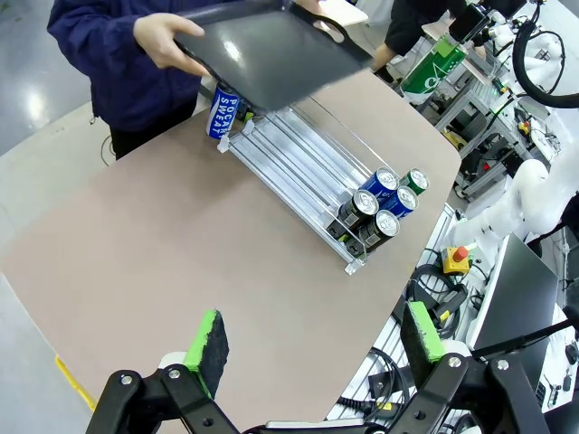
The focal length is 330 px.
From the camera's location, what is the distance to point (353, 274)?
0.643 metres

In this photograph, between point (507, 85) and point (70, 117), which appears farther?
point (507, 85)

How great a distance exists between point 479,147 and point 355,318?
253.9 centimetres

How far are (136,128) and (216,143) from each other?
0.797 feet

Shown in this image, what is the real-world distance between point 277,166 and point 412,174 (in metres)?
0.284

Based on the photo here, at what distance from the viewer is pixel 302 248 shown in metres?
0.627

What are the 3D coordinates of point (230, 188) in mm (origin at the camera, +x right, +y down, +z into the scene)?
(-115, -64, 628)

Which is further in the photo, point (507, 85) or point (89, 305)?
point (507, 85)

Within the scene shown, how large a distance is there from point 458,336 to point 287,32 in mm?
928

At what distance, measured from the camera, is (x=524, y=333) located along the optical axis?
853mm

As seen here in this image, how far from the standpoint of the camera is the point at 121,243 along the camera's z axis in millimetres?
503

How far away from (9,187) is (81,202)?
50.48 inches

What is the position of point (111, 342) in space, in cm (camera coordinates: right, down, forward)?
(-27.2, 18.5, 42.8)

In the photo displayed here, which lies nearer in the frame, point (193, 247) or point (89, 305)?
point (89, 305)

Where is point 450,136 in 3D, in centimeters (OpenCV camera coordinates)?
(133.4, -70.9, 243.8)

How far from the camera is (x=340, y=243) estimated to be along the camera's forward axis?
655 mm

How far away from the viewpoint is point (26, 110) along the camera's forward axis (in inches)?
56.23

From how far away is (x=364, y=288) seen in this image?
2.092 feet

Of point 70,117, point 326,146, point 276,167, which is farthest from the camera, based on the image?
point 70,117

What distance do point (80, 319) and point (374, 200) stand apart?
0.539 meters

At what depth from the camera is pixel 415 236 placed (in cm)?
75.9

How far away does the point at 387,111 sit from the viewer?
97.1 cm

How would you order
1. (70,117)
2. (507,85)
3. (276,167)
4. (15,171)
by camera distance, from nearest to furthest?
(276,167) < (15,171) < (70,117) < (507,85)
